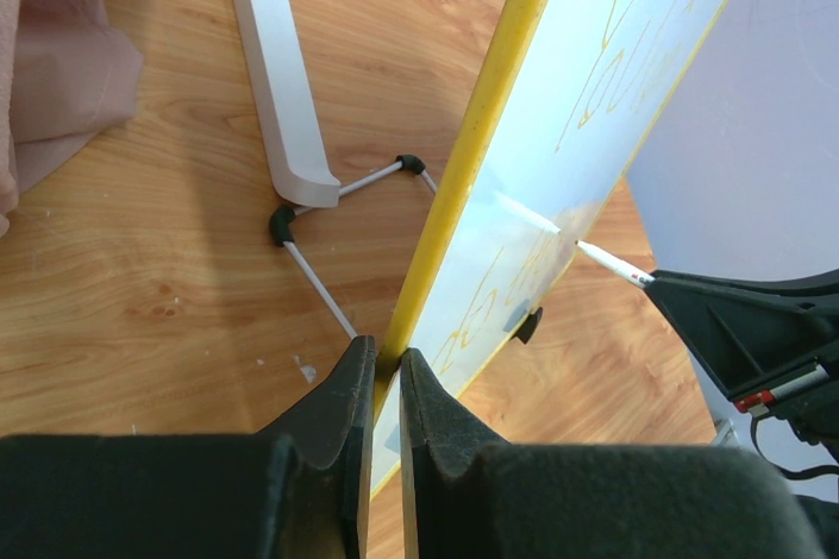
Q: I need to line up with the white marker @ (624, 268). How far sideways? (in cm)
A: Probably 14.7 cm to the right.
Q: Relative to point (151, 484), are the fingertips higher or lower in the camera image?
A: The fingertips are higher in the camera image.
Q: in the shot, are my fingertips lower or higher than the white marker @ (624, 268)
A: In the shot, the fingertips appear lower than the white marker @ (624, 268).
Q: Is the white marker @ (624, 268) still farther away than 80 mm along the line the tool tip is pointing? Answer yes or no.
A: yes
